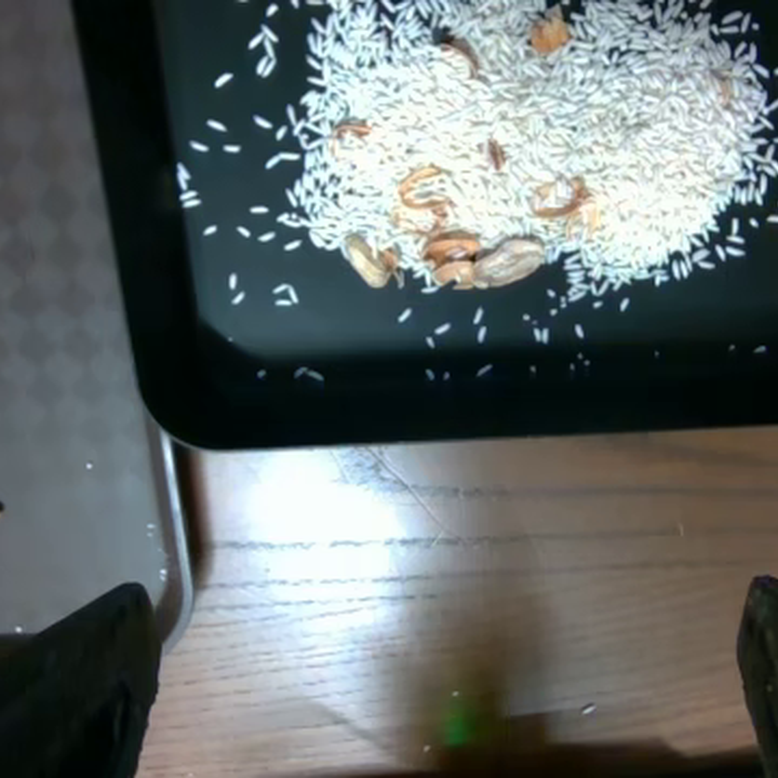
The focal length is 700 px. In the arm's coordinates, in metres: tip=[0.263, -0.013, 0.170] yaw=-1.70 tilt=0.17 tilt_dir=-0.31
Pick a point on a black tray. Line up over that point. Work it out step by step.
Black tray: pixel (731, 349)
Spot straight below the gripper: (423, 354)
Offset right in the picture ~ 0.120 m
Offset up in the picture ~ 0.001 m
Picture right, in the arm's axes = (cos(yaw), sin(yaw)) = (cos(-1.70), sin(-1.70)) = (-0.129, -0.992)
Picture up, in the arm's axes = (-sin(yaw), cos(yaw)) = (0.992, -0.129)
Move = offset right * picture right + offset up * picture up = 0.120 * (-0.129, -0.992) + 0.001 * (0.992, -0.129) = (-0.014, -0.119) m
Target = tip + move = (0.263, -0.013) + (-0.014, -0.119) = (0.249, -0.132) m
Distance to move = sqrt((-0.014)**2 + (-0.119)**2) = 0.120 m
Lined up already (within 0.02 m)? 0.120 >= 0.02, so no
